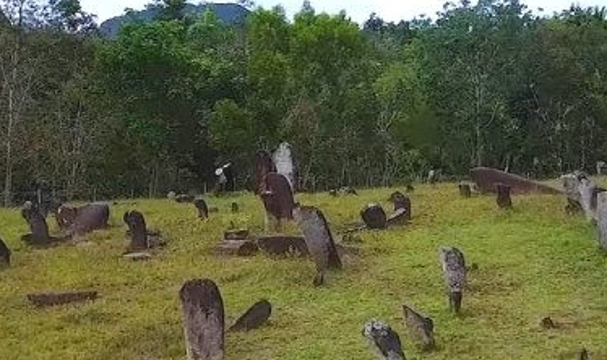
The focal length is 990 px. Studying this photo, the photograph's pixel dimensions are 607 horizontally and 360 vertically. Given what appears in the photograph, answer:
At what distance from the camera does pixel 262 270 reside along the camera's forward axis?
14.8 m

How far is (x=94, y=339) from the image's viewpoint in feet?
36.4

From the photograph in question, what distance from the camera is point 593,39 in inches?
1733

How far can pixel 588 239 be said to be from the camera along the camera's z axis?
52.6 ft

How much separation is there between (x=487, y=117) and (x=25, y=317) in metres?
31.6

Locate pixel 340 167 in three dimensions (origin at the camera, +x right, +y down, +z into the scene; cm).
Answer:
(142, -46, 3810)

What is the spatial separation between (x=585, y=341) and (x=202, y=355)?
4.01m

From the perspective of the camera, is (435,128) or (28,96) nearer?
(28,96)

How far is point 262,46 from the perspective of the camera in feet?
115

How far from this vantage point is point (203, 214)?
21228 millimetres

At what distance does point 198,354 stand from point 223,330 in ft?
1.11

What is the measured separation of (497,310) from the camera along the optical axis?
11.9 m

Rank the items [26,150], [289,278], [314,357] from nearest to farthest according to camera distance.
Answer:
1. [314,357]
2. [289,278]
3. [26,150]

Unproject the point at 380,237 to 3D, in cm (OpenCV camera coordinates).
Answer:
(139, 104, 1773)

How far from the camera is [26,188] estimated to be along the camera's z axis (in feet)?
123

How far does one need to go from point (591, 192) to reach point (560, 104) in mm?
27854

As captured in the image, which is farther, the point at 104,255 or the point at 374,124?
the point at 374,124

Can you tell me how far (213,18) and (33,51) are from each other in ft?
32.4

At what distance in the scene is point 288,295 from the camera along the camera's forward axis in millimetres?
13160

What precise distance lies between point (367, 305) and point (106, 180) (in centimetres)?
2672

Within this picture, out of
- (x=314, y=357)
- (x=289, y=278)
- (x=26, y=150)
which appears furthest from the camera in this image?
(x=26, y=150)

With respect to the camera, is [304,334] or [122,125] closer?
[304,334]

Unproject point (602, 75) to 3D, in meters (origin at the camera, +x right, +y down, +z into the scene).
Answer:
(13.56, -4.74, 44.46)
